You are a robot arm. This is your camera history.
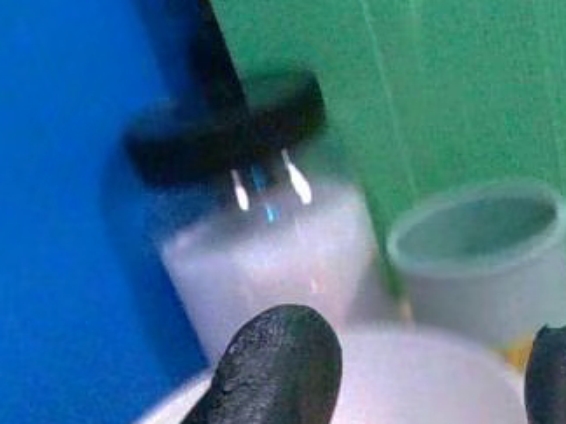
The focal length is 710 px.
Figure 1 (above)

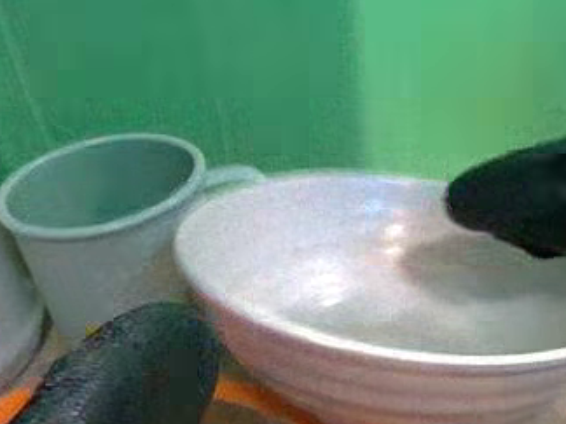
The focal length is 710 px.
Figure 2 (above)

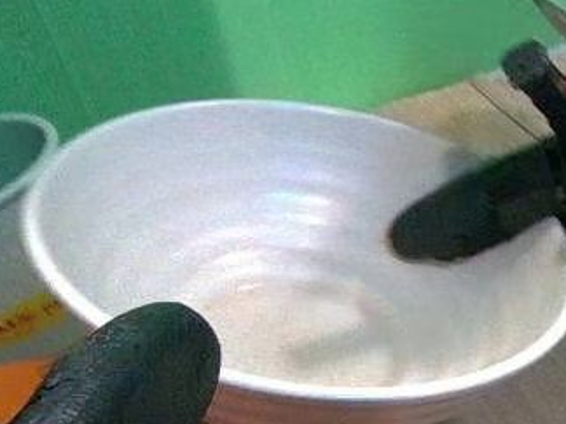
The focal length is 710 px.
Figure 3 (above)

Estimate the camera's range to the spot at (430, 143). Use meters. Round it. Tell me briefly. I'd say 0.28 m.
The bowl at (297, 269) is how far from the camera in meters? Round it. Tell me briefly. Close to 0.28 m.
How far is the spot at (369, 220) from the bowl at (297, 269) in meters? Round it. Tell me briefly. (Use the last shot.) roughly 0.03 m
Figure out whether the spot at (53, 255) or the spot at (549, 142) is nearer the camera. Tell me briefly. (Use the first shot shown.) The spot at (53, 255) is the nearer one.
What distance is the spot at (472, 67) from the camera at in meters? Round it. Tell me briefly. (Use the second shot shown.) Close to 0.39 m.
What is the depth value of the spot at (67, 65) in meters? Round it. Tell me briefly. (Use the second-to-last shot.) Maybe 0.35 m.
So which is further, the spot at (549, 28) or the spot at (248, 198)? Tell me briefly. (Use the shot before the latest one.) It would be the spot at (549, 28).
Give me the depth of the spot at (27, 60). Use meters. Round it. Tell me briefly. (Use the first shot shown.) It's 0.32 m away.
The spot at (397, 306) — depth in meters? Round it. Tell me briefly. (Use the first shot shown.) 0.37 m or so.
